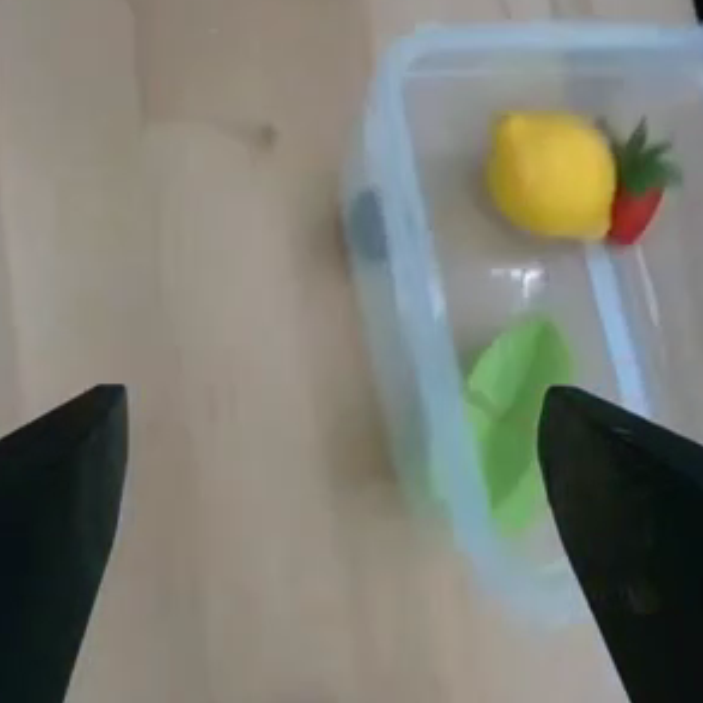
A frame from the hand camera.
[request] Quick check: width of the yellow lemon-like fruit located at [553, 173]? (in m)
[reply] 0.049
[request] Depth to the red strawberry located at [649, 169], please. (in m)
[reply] 0.298
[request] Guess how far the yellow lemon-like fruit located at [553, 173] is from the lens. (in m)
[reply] 0.271
